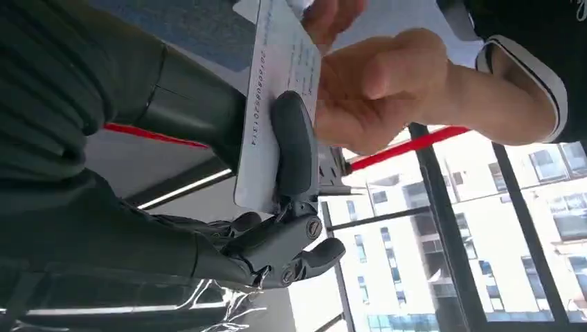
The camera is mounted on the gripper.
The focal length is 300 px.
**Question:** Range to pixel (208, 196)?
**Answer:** Its depth is about 356.2 cm.

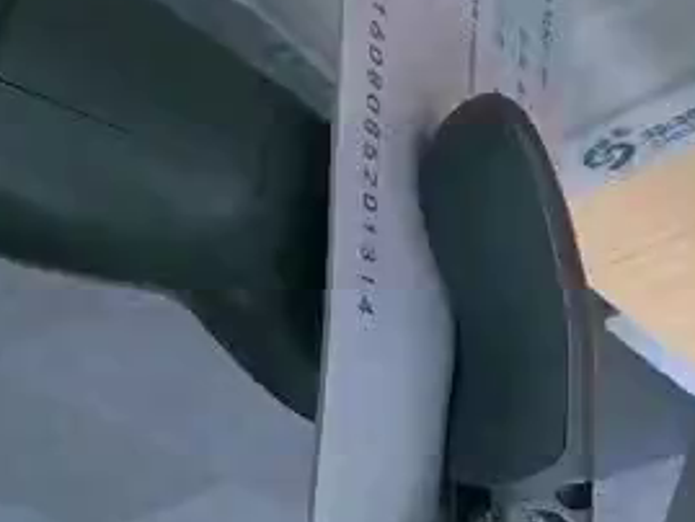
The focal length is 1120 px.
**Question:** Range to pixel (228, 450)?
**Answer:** Its depth is about 211.8 cm.

